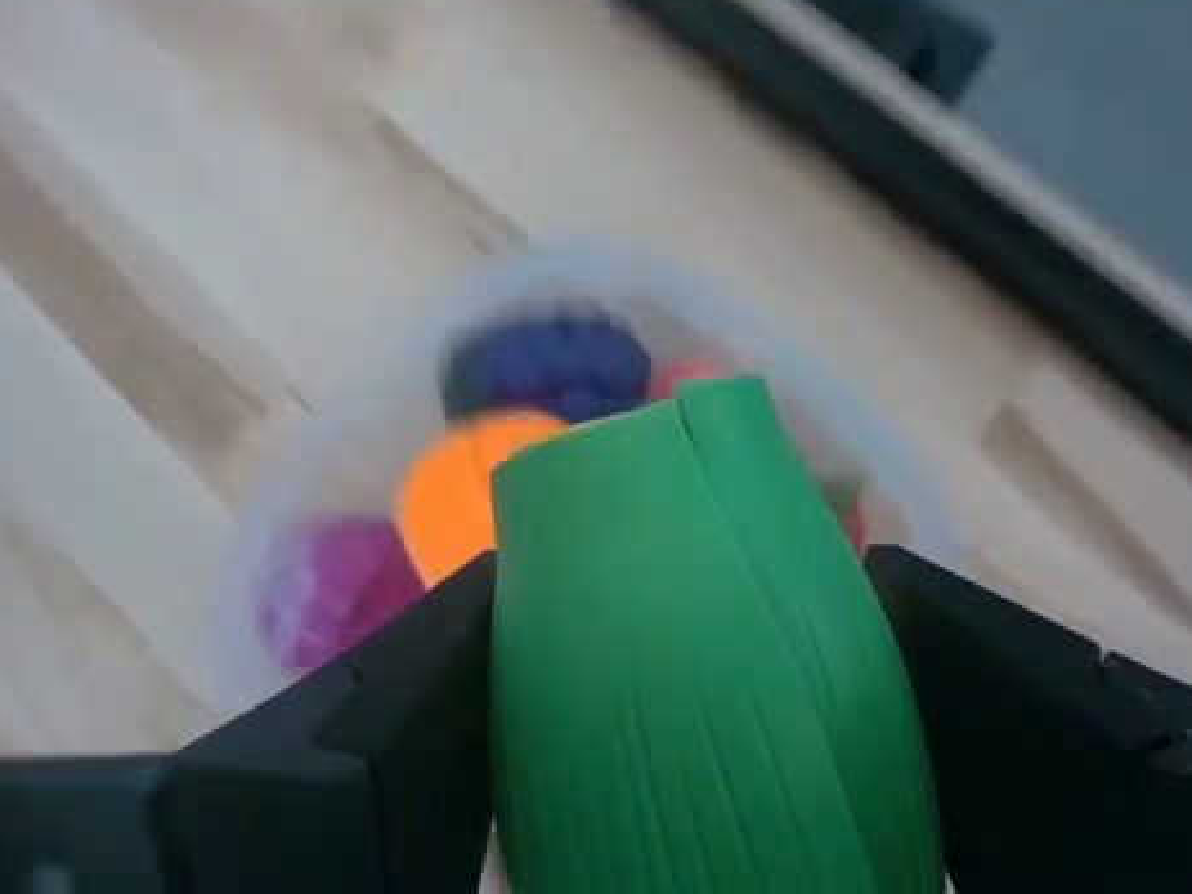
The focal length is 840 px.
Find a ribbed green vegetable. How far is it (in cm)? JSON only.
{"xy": [709, 748], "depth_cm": 7.0}
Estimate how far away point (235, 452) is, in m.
0.268
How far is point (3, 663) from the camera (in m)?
0.249
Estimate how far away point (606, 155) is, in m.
0.299
